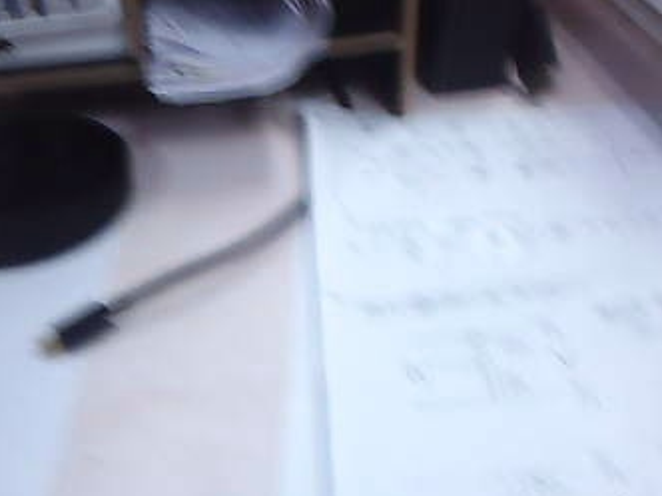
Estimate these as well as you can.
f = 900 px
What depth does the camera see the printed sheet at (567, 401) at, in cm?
29.9 centimetres
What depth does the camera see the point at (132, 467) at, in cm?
27.9 centimetres
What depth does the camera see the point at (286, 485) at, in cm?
27.4 centimetres
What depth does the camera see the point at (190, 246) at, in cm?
36.9 centimetres
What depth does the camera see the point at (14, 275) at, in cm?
35.6 centimetres
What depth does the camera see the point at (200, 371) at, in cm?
31.2 centimetres
